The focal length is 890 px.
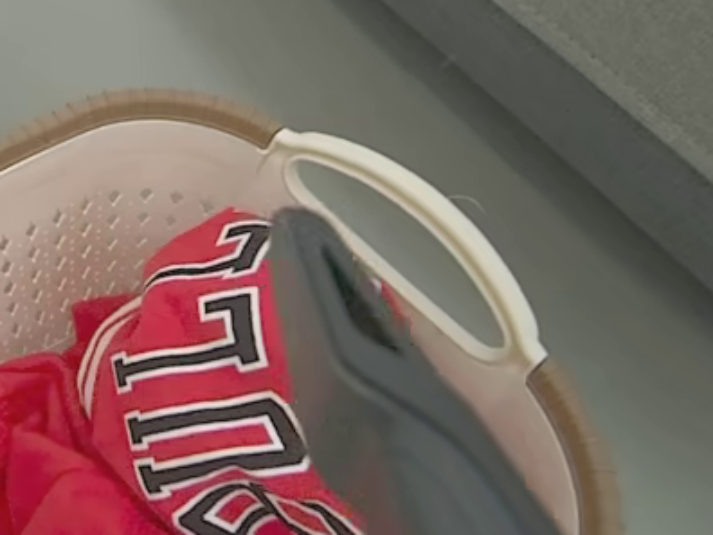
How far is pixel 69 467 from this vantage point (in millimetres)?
258

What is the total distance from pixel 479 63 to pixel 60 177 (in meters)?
0.245

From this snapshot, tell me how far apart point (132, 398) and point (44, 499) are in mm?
40

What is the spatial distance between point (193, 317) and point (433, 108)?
0.288m

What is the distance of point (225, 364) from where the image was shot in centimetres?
24.8

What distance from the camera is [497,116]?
516mm

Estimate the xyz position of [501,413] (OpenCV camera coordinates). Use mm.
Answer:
(39, 41, 281)

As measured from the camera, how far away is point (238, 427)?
0.801 feet

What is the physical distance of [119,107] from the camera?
0.925 ft

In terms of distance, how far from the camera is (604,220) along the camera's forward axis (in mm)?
496

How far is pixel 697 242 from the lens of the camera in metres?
0.427

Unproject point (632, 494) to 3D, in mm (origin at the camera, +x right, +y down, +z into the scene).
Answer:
(108, 93, 423)

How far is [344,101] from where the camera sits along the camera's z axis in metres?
0.492

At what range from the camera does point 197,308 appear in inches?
9.94

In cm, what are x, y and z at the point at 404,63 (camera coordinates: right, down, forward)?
(2.6, -11.4, 51.9)
